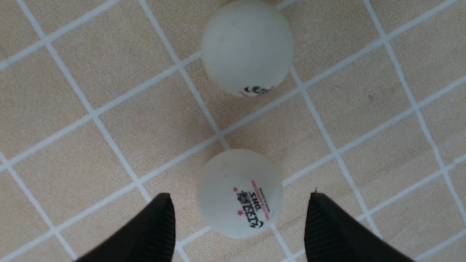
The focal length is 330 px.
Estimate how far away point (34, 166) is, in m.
0.164
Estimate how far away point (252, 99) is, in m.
0.168
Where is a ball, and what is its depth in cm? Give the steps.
Pixel: (248, 40)
Edges: (201, 48), (294, 48)
Span in the image = 294 - 201 = 93 px
Real span ≈ 3.8 cm
Distance = focal length · real span / span in the image = 330 · 3.8 / 93 = 13.5 cm
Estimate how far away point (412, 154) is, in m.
0.180
